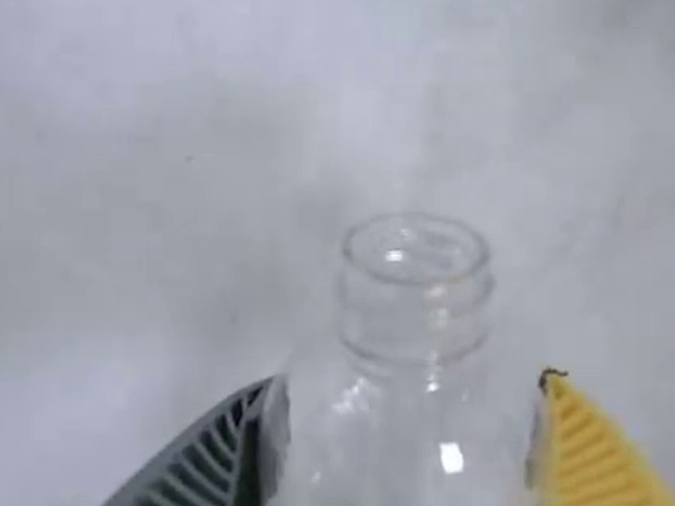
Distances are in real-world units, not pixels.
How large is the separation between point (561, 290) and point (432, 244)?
28 millimetres

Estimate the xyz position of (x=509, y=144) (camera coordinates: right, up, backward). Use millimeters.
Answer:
(33, 21, -138)

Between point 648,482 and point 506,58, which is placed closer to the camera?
point 648,482

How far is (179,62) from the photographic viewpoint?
13.6cm

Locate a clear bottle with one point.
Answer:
[401, 455]

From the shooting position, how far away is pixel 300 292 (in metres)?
0.146

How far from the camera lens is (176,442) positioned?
11.6cm

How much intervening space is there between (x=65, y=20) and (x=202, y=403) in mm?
77

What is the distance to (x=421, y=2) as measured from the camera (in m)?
0.132

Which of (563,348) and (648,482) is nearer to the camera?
(648,482)

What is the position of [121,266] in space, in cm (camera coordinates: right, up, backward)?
(-4.2, -0.3, -14.5)

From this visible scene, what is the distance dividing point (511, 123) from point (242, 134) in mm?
51

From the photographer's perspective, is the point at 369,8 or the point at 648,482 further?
the point at 369,8

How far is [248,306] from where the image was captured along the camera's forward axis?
14.7cm

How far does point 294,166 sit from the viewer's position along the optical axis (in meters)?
0.140

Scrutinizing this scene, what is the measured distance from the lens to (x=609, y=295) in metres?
0.145

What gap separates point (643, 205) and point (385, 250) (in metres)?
0.051

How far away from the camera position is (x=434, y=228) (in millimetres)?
142
